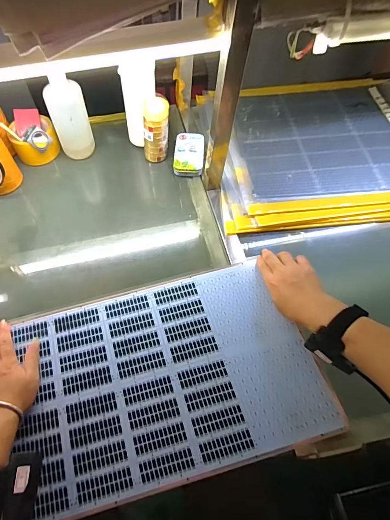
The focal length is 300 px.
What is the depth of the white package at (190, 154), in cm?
66.6
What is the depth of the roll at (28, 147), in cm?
66.1
